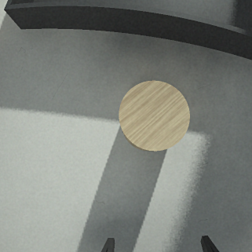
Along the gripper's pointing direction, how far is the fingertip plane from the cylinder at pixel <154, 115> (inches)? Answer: 0.3 inches
